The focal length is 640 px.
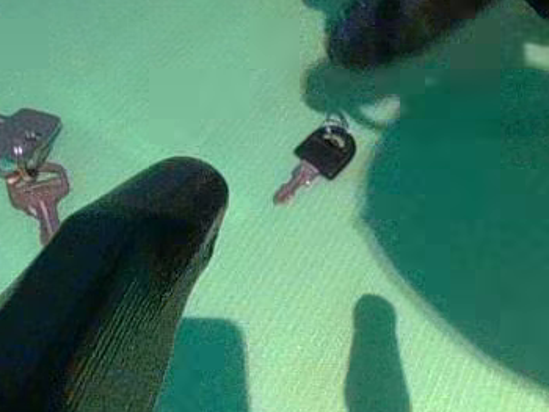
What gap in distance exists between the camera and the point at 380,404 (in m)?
0.206

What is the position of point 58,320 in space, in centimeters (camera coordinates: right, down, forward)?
(-2.1, 1.1, 6.8)

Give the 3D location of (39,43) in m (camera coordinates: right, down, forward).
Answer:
(-0.096, -0.068, 0.271)

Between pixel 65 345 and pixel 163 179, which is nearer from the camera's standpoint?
pixel 65 345

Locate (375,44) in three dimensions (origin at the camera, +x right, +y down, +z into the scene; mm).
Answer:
(36, -57, 222)

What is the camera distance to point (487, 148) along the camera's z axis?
0.850 feet

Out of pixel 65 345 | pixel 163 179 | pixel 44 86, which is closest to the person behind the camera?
pixel 65 345

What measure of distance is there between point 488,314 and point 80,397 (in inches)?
7.23

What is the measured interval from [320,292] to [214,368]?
0.142 feet

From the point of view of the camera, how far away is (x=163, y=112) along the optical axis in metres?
0.257

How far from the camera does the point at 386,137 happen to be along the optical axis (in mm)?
259

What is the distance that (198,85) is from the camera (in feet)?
0.872

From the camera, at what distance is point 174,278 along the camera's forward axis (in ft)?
0.286

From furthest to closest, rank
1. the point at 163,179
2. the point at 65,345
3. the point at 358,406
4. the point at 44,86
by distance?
1. the point at 44,86
2. the point at 358,406
3. the point at 163,179
4. the point at 65,345

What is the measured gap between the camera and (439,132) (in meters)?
0.262

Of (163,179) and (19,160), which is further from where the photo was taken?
(19,160)

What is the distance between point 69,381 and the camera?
0.066 meters

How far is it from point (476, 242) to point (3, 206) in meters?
0.169

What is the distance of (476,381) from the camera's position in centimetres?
21.2

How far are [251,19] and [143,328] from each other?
0.231 metres

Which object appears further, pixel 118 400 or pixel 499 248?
pixel 499 248
